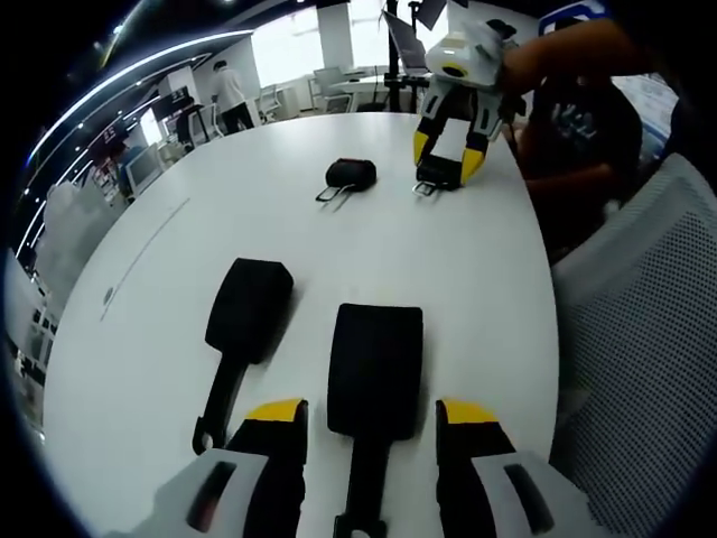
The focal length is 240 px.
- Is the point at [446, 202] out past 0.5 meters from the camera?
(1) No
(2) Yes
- 1
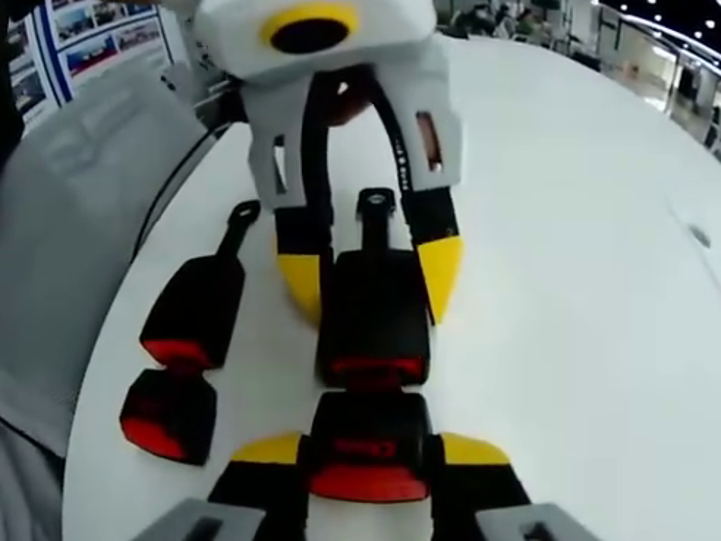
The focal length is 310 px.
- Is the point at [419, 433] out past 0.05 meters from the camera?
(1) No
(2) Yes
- 2
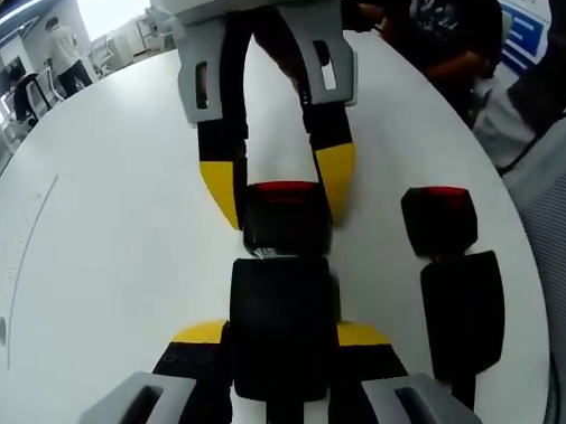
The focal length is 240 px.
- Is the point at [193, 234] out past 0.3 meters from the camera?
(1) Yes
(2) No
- 2
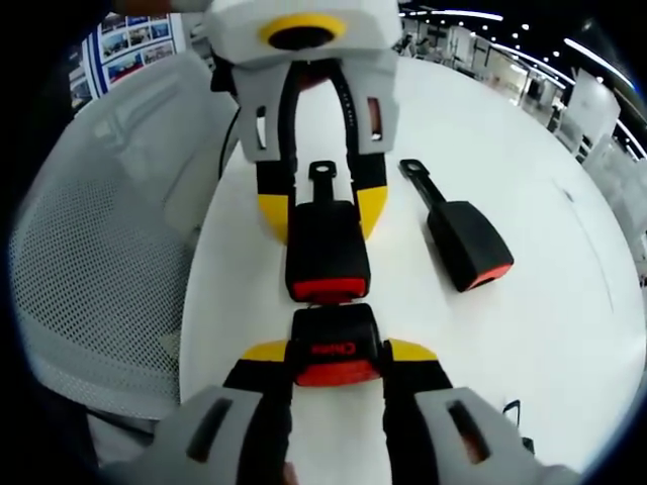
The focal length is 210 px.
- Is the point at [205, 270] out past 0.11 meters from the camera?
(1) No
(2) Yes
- 2
